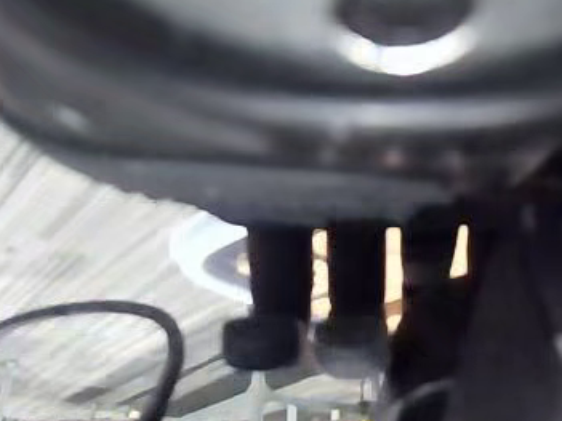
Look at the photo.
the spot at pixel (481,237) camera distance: 8.1 cm
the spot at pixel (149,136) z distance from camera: 6.2 cm
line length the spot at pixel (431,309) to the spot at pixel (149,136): 6.9 cm
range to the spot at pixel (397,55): 4.9 cm
